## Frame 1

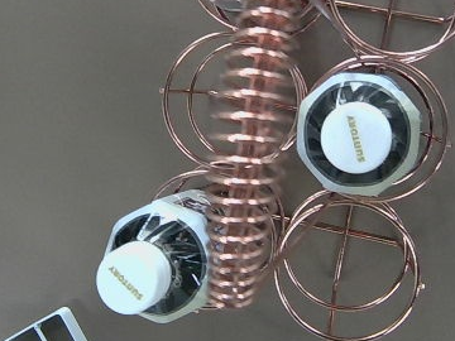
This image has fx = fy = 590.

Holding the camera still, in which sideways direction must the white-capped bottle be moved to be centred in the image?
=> Right.
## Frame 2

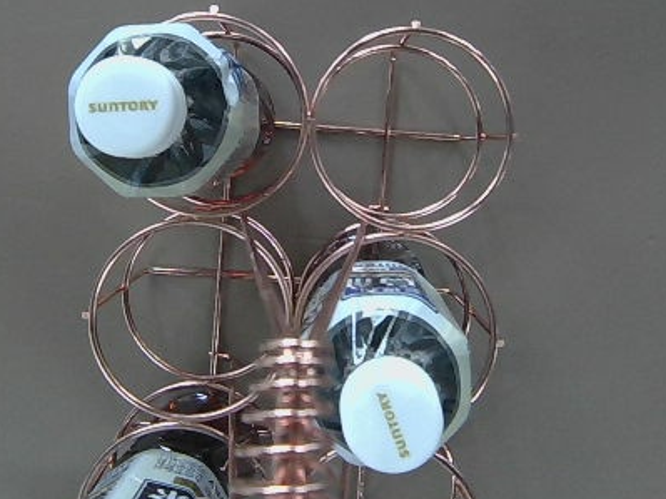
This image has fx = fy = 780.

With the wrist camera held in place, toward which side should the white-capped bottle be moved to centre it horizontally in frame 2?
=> Right.
